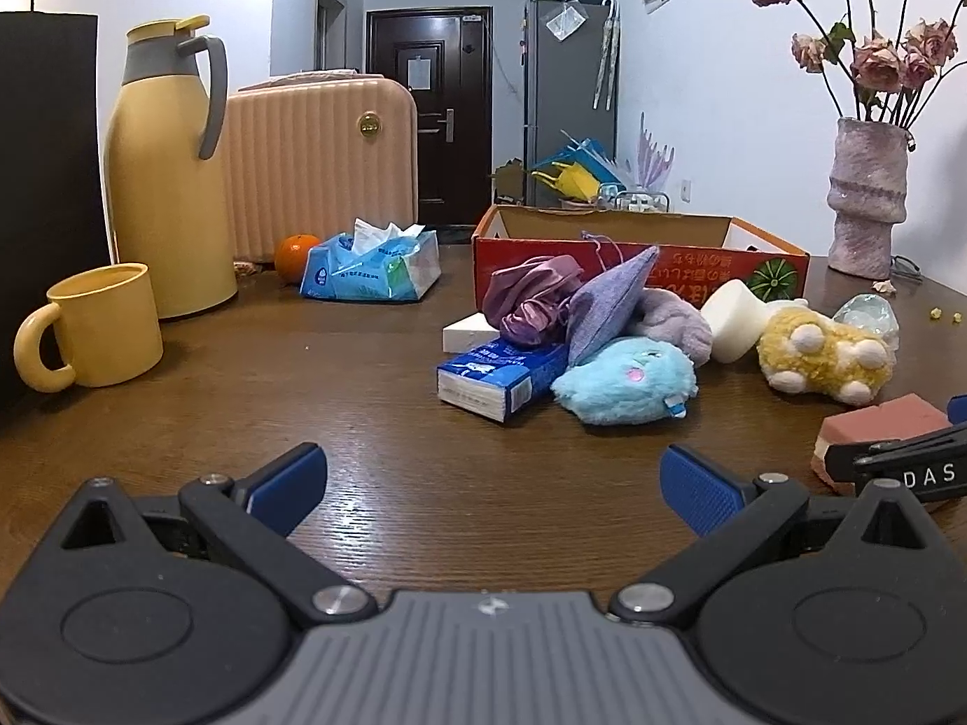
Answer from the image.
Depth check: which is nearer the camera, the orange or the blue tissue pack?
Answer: The blue tissue pack.
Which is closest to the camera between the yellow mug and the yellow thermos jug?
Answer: The yellow mug.
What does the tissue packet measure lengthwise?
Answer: 14.3 centimeters.
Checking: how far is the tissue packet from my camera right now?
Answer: 50.6 centimeters.
